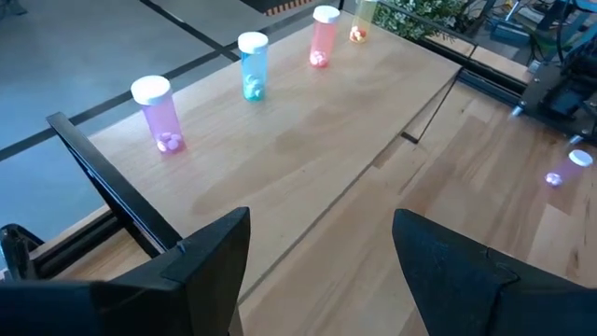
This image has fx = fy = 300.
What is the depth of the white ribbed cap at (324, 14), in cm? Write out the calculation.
True size ~ 2.8 cm
Opposite edges: (313, 14), (340, 14)
Size in pixels = 340 - 313 = 27 px
Depth = focal length * true size / size in pixels = 300 * 2.8 / 27 = 31.1 cm
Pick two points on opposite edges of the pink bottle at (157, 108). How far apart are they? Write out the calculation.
True size ~ 6.5 cm
Opposite edges: (147, 76), (172, 152)
Size in pixels = sqrt((172 - 147)**2 + (152 - 76)**2) = 80 px
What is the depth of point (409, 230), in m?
0.093
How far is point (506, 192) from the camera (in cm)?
45.8
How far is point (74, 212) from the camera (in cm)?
126.3
